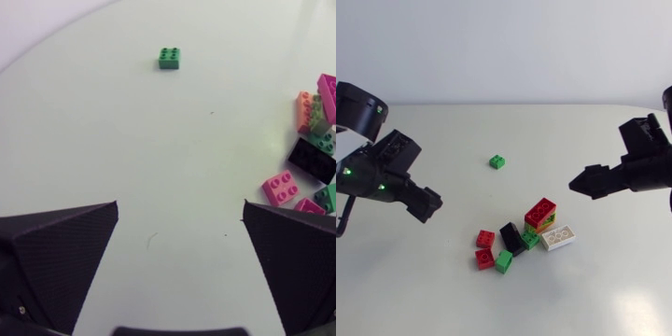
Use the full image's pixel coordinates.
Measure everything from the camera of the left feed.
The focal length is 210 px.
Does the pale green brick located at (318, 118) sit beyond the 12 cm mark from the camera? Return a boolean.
True
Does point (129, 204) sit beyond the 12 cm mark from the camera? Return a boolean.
True
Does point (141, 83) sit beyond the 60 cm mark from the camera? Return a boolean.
False
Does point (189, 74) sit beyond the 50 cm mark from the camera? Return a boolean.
False
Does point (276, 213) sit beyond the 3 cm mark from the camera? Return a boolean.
True
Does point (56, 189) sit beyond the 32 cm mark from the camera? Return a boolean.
False
